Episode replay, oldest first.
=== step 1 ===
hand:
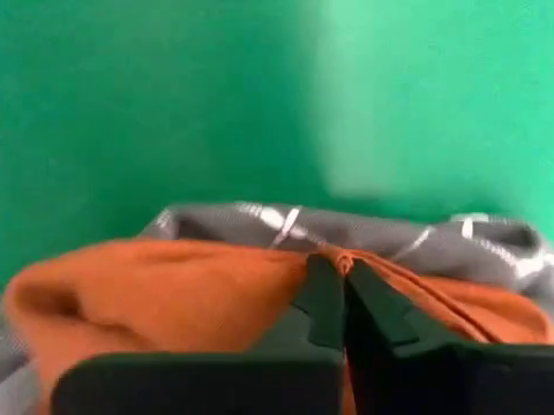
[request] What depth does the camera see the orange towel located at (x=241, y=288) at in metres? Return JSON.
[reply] {"result_m": 0.098}
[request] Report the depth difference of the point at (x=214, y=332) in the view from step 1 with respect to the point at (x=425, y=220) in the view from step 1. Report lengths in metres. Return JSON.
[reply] {"result_m": -0.029}
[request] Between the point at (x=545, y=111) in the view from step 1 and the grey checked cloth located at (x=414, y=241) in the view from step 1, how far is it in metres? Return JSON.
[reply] {"result_m": 0.057}
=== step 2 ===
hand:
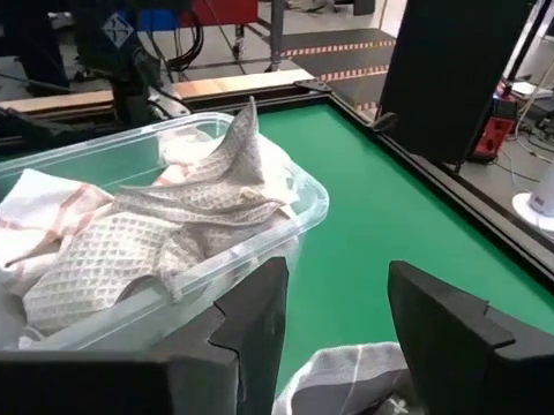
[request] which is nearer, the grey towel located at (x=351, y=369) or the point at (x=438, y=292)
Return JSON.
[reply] {"result": "point at (x=438, y=292)"}
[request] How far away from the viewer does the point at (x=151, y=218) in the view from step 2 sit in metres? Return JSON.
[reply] {"result_m": 0.297}
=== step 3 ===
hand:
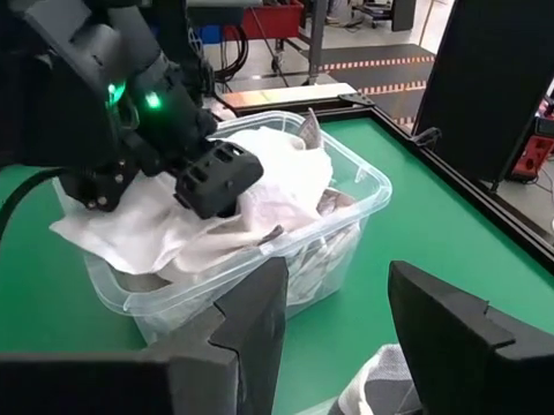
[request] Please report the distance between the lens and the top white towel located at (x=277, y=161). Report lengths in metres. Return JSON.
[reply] {"result_m": 0.312}
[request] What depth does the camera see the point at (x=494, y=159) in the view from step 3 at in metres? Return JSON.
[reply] {"result_m": 1.954}
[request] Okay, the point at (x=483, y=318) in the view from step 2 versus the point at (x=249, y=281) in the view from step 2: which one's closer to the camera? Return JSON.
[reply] {"result": "point at (x=483, y=318) in the view from step 2"}
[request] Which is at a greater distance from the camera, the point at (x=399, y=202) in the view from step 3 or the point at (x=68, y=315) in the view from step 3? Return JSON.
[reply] {"result": "point at (x=399, y=202) in the view from step 3"}
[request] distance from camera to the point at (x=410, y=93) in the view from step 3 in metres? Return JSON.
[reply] {"result_m": 3.063}
